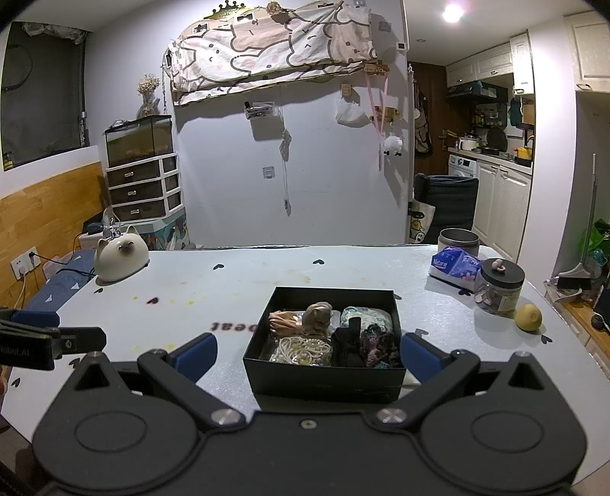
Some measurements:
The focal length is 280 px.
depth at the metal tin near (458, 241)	63 cm.
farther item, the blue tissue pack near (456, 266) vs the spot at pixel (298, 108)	The spot at pixel (298, 108).
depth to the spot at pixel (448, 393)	6 cm.
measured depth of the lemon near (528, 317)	40 cm.
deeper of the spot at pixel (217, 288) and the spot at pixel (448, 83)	The spot at pixel (448, 83).
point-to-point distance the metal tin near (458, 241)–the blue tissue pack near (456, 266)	11 cm.
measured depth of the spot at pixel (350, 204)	133 cm.
